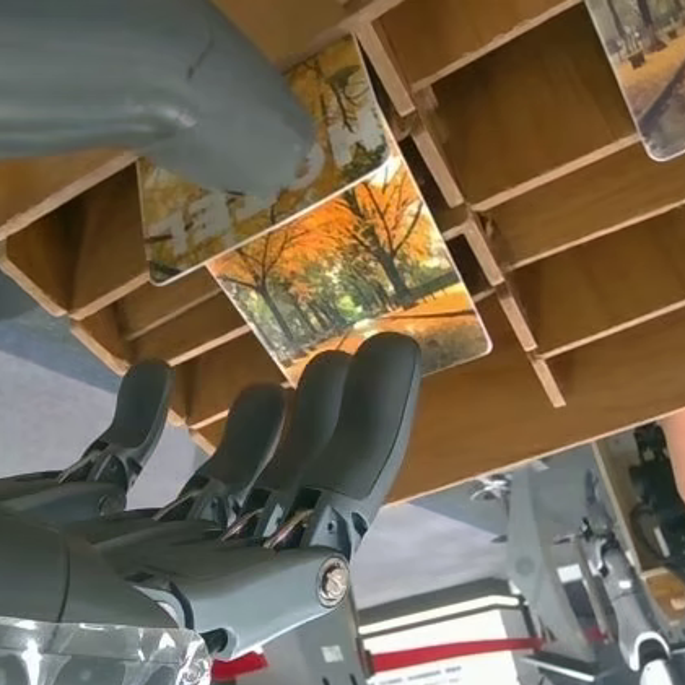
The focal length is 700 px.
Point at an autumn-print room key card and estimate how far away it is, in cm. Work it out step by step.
Position in the image: (347, 275)
Opposite edges: (272, 354), (446, 249)
Size in the image = sqrt((446 - 272)^2 + (354 - 249)^2) = 203 px
True size ≈ 5.1 cm
Depth = focal length * true size / size in the image = 700 * 5.1 / 203 = 17.6 cm
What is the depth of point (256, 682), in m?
1.26
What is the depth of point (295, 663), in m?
1.23
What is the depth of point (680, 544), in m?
1.99
